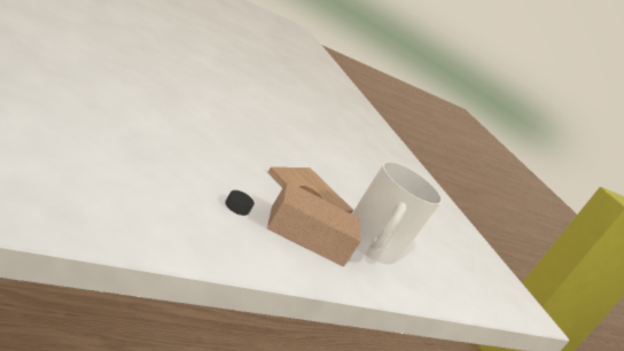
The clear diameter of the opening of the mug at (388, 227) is 7.6 centimeters.
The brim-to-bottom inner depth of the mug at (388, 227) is 8.9 centimeters.
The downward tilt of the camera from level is 22°.
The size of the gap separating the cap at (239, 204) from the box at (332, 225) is 2.2 centimeters.
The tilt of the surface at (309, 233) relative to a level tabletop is 90°.
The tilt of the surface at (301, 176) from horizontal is 0°.
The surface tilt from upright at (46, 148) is 90°.
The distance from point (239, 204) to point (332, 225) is 9.6 centimeters.
